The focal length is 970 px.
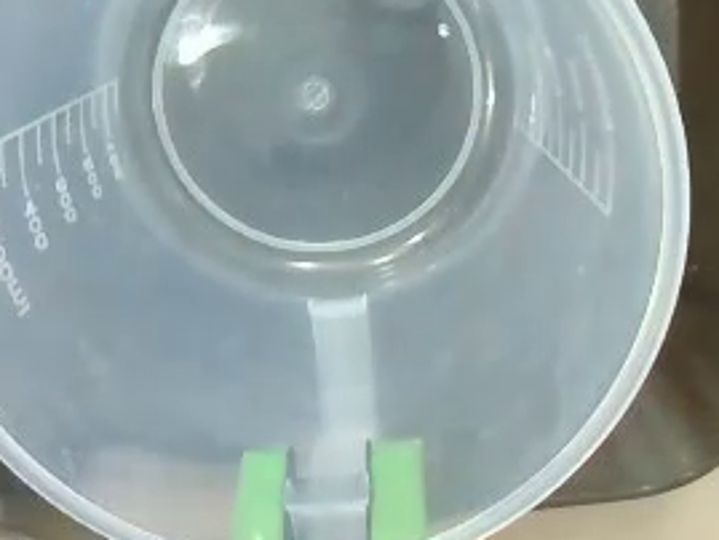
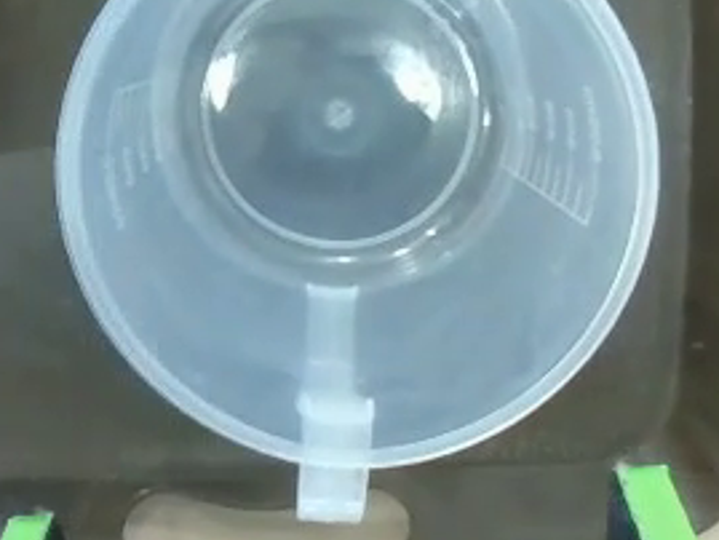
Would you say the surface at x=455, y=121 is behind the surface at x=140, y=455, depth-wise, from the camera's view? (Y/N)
N

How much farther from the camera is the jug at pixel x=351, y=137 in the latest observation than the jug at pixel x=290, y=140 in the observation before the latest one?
4.0 cm

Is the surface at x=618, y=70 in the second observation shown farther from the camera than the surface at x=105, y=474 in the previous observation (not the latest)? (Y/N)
Y

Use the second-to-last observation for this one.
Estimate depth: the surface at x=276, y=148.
21.0 cm

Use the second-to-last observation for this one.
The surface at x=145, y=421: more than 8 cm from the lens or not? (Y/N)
Y

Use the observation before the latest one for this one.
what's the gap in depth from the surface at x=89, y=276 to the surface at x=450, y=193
6.4 cm

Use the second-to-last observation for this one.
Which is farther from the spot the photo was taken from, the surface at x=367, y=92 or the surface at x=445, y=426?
The surface at x=367, y=92

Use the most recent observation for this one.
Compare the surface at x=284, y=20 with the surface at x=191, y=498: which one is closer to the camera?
The surface at x=284, y=20

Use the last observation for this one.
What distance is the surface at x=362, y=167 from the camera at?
25.2 cm

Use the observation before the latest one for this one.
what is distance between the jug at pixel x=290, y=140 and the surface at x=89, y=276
7.4 cm

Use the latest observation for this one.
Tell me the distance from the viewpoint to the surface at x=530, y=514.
28.0 cm

